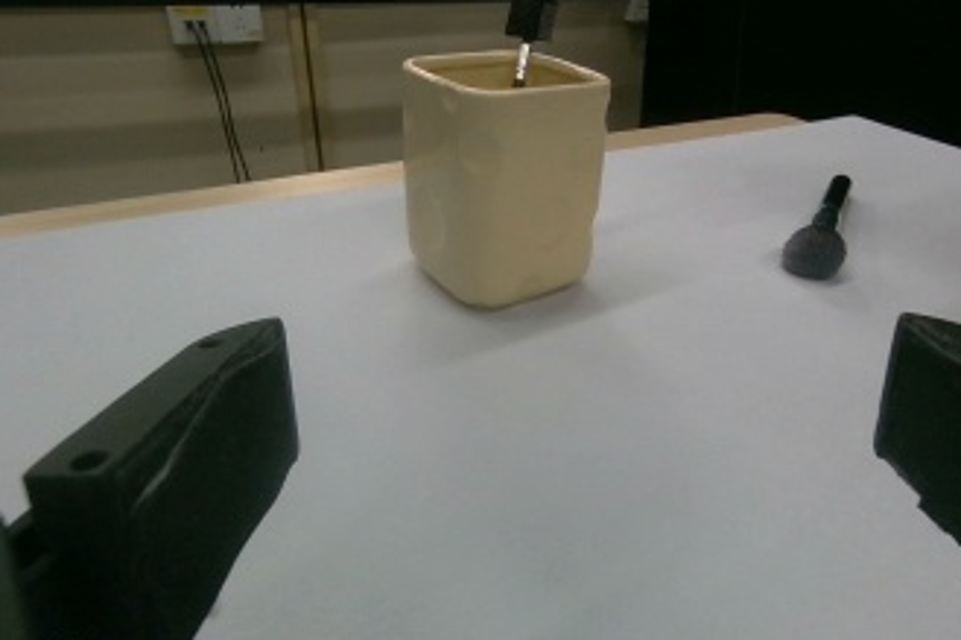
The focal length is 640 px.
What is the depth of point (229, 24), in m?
1.269
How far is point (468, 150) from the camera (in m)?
0.271
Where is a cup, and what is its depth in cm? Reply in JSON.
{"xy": [500, 173], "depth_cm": 27.6}
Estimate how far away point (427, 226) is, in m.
0.317
